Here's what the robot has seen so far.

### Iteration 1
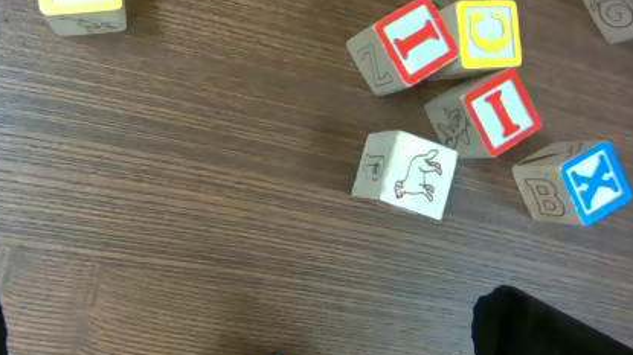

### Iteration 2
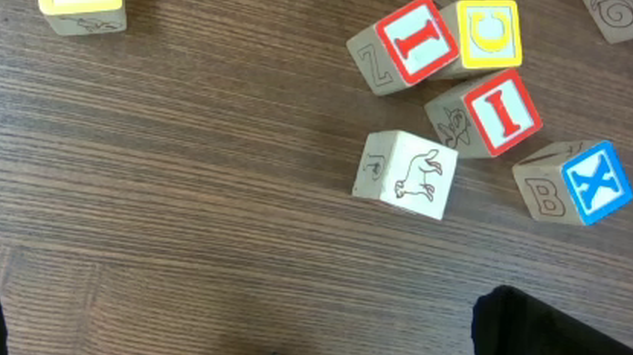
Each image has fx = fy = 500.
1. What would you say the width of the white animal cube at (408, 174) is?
Maybe 4.0 centimeters.
